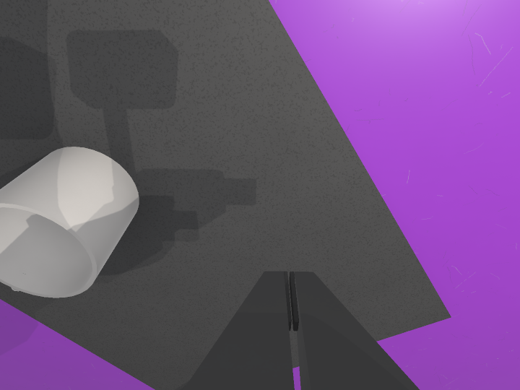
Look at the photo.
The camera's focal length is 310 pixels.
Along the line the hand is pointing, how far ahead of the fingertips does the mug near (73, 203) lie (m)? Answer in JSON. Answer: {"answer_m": 0.084}
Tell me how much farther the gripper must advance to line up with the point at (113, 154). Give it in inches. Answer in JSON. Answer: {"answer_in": 5.7}
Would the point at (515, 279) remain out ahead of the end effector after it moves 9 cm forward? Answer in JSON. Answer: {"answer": true}
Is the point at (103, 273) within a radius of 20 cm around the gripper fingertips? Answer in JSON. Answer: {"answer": false}
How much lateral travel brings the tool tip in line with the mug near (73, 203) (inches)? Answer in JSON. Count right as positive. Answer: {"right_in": -5.3}
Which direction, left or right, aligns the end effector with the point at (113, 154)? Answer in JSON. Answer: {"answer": "left"}
